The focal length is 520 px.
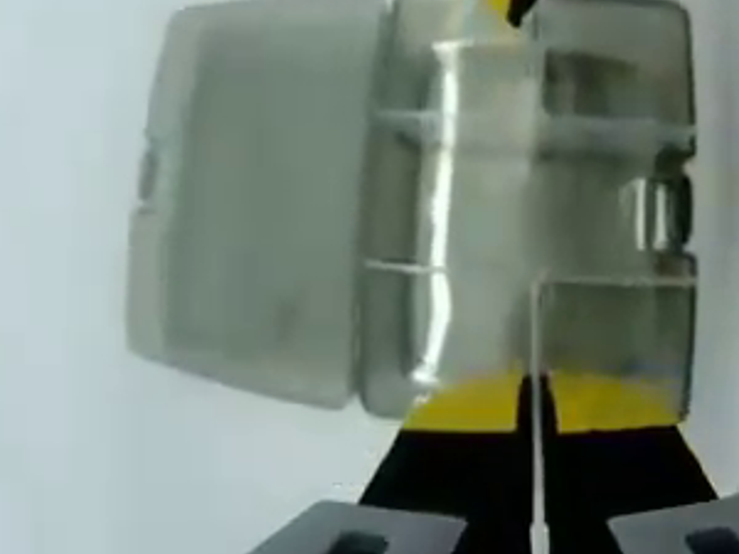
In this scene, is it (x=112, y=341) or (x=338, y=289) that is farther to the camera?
(x=112, y=341)

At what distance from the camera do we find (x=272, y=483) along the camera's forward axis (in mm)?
249

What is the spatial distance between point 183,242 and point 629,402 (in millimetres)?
208

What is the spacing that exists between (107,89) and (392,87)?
0.19 m

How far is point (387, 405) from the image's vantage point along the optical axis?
19.0 cm

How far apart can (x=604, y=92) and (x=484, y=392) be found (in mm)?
162

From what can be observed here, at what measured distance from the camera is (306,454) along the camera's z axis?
9.56 inches

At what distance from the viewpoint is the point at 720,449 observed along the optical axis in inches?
7.68

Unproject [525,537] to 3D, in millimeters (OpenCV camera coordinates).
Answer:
(20, 41, 70)

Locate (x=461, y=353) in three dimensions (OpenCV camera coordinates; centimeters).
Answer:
(3.8, 3.3, 22.3)

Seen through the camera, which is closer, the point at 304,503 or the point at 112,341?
the point at 304,503

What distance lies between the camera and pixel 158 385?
0.26 meters

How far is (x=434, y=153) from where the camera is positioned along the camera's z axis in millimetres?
223

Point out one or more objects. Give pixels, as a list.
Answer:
- clear divider (535, 316)

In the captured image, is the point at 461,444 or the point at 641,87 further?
the point at 641,87

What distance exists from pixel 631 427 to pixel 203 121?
0.23 m

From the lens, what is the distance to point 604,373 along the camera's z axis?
20.7cm

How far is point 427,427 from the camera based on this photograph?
9.3cm
